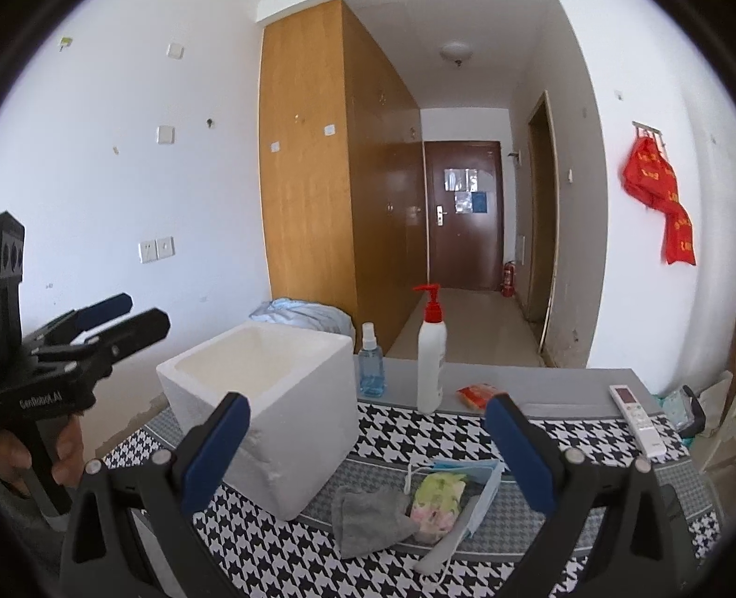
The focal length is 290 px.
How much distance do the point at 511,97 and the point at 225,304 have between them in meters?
3.688

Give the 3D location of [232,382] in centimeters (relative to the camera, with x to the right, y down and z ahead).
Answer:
(-18.6, 11.3, 35.0)

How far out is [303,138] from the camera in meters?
1.396

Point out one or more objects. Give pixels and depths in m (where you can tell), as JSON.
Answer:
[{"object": "white remote control", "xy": [638, 418]}, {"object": "pump bottle", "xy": [431, 355], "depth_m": 0.391}, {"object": "floral pouch", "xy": [437, 502], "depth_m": 0.235}, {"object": "small clear blue spray bottle", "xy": [371, 362]}, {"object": "blue mask", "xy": [492, 487], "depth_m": 0.230}, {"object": "foam box", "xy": [273, 406], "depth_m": 0.214}]

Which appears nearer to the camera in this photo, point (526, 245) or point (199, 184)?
point (199, 184)

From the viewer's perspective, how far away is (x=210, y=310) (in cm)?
129.7

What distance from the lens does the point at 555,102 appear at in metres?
1.260

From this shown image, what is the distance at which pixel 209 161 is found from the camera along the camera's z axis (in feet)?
3.858

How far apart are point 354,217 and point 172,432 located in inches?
51.64

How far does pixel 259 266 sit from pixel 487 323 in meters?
2.133

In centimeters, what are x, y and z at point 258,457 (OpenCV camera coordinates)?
(-9.4, 13.4, 20.4)

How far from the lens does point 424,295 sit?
3.617 m

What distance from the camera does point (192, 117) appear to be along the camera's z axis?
100.2 centimetres

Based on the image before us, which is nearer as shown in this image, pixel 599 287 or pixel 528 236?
pixel 599 287

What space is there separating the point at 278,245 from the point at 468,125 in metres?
3.140

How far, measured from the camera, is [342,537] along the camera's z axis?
0.700ft

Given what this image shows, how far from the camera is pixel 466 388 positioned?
444 mm

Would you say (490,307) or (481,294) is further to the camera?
(481,294)
